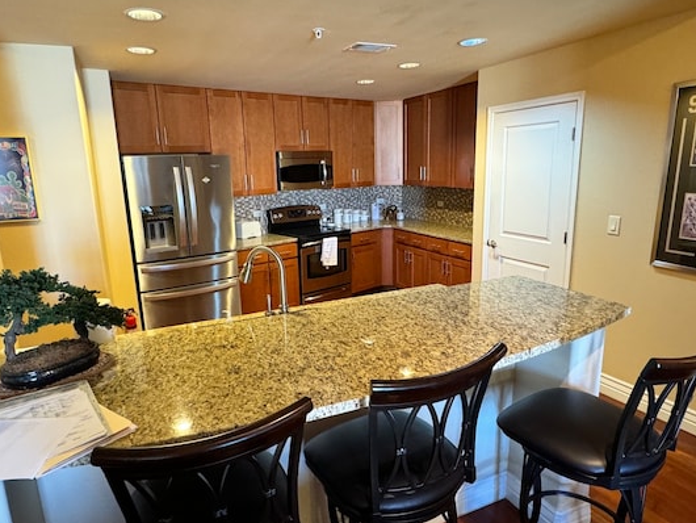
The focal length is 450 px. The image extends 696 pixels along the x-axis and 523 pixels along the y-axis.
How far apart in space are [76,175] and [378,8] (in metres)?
2.06

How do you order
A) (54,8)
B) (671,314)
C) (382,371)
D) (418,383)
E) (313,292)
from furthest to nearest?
(313,292)
(671,314)
(54,8)
(382,371)
(418,383)

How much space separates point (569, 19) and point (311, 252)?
9.55 ft

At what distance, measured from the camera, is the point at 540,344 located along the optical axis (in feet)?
4.88

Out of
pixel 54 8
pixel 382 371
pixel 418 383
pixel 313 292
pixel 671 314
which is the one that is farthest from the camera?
pixel 313 292

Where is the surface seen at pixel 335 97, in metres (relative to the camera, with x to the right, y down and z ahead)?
(-0.14, -1.77, 4.93)

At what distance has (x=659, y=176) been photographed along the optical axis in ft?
8.74

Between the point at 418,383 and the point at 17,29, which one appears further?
the point at 17,29

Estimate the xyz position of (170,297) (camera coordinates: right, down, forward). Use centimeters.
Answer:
(-149, 30, 371)

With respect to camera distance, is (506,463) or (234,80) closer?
(506,463)

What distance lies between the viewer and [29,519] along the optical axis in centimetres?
117

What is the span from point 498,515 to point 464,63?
9.88 ft

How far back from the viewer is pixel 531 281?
7.53 ft

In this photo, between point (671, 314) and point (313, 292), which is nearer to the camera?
point (671, 314)

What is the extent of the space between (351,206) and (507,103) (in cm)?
252

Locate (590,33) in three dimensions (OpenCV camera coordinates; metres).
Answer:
(1.46, -1.37, 2.81)

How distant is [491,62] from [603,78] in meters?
0.86

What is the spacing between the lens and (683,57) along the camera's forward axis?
2.50 m

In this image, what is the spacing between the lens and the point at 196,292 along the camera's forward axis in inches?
151

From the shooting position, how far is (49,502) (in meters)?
1.28

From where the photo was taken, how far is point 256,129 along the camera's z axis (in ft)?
14.7

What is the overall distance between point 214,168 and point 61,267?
1449mm

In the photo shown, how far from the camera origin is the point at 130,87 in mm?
3738
